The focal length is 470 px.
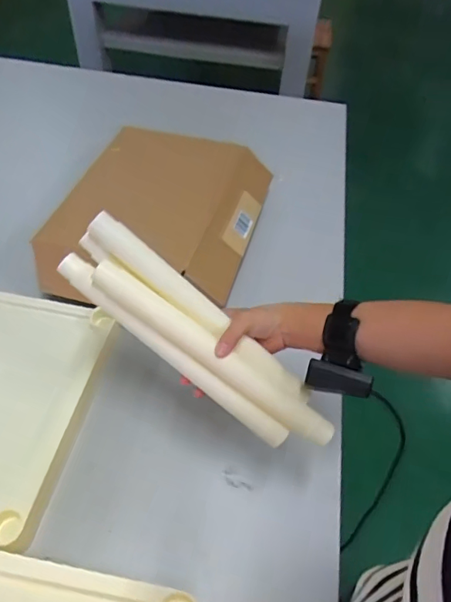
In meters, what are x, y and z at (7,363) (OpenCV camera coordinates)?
(-0.316, 0.091, 0.683)

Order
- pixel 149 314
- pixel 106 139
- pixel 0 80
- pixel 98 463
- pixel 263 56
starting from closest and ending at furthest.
1. pixel 149 314
2. pixel 98 463
3. pixel 0 80
4. pixel 106 139
5. pixel 263 56

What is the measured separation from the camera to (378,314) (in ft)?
1.579

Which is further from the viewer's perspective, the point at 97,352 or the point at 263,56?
the point at 263,56

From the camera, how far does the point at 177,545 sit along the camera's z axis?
0.565 meters

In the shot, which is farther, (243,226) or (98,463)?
(243,226)

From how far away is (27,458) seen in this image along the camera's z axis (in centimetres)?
59.0

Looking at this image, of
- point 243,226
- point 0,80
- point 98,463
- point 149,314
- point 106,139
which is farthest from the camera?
point 106,139

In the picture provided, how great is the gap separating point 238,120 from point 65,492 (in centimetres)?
105.4

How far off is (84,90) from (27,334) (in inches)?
33.21

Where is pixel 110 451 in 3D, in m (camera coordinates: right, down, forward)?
(-0.148, 0.194, 0.608)

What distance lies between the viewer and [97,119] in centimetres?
133.3

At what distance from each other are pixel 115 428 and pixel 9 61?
1.049 m

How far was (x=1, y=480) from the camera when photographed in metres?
0.572

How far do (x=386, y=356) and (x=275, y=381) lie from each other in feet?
0.407

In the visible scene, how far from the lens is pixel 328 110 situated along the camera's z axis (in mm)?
1207

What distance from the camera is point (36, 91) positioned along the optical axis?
49.08 inches

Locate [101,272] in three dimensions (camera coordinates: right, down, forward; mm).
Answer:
(-130, -30, 495)

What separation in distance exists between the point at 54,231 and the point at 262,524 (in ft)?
1.694

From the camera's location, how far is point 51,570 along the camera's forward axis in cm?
43.7

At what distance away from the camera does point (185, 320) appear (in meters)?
0.507

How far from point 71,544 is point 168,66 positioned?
7.047 feet

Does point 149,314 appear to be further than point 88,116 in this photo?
No
